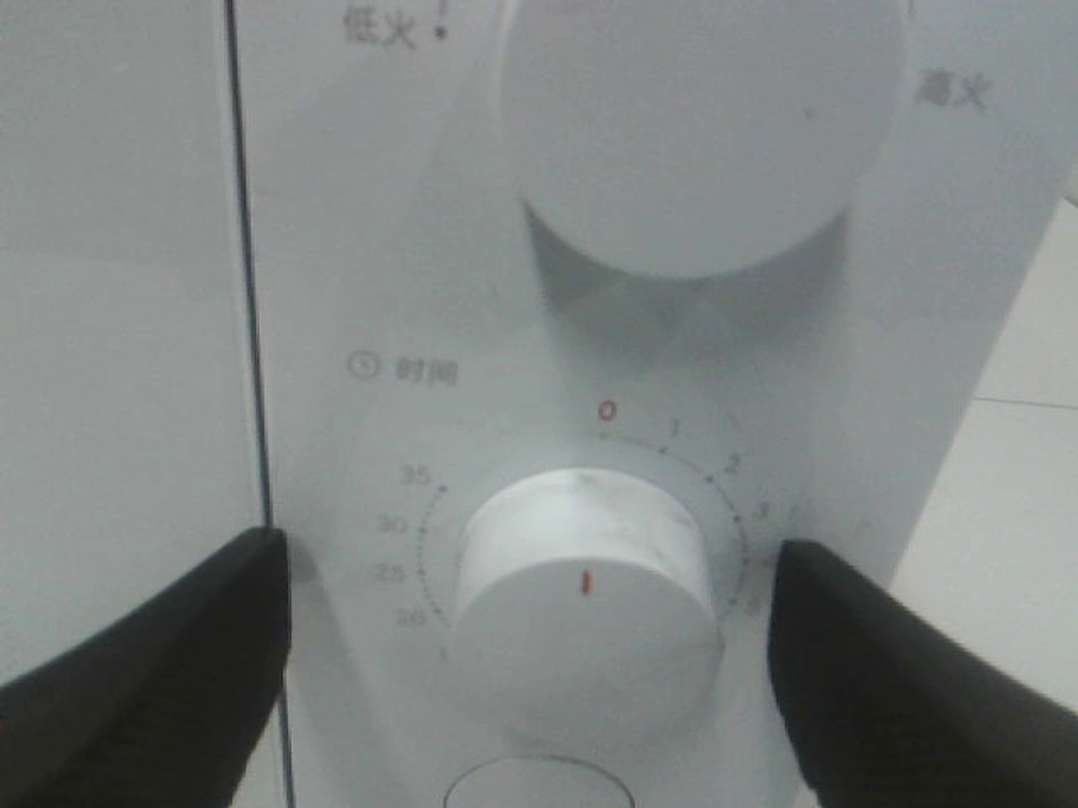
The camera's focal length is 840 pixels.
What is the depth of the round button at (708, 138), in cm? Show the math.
Actual span ≈ 3.5 cm
Edge pixels: (504, 138), (883, 138)
Span in the image = 883 - 504 = 379 px
Distance = focal length · actual span / span in the image = 840 · 3.5 / 379 = 7.8 cm
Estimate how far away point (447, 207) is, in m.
0.097
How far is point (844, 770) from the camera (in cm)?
9.9
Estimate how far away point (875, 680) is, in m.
0.092
